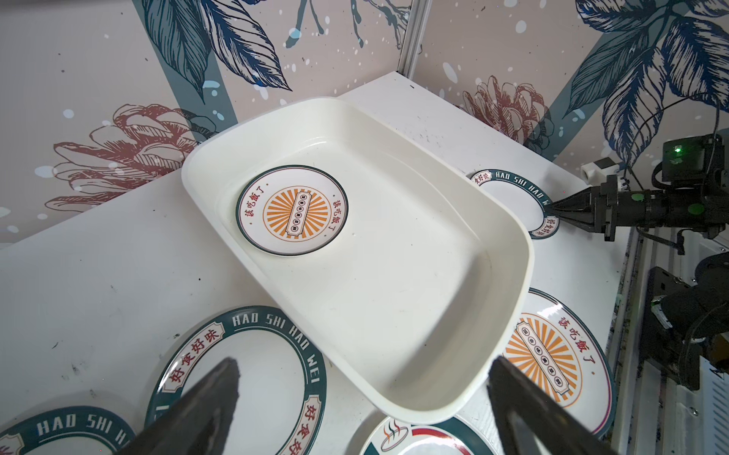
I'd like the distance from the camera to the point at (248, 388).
Depth: 293 millimetres.
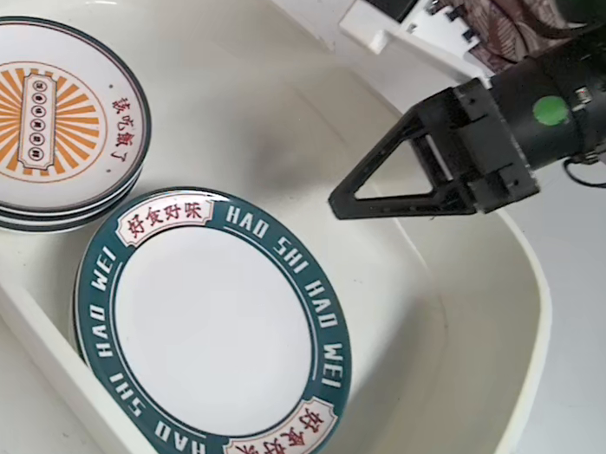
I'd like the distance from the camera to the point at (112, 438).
Depth: 264 millimetres.
